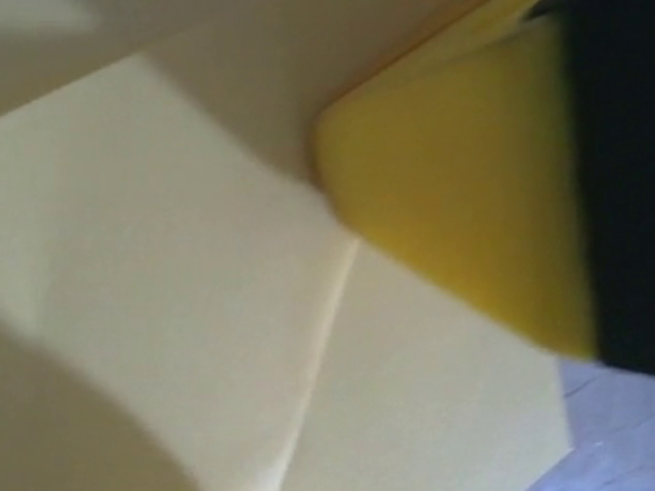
Query: I want to know how far the paper located at x=143, y=306 is from the camera. (in cm) Round it.
Result: around 9 centimeters
Query: Which is more close to camera, the point at x=555, y=203 or the point at x=288, y=321?
Result: the point at x=555, y=203
Query: At what distance from the camera does the point at x=263, y=250 appear in cm? Round it.
Result: around 10 centimeters
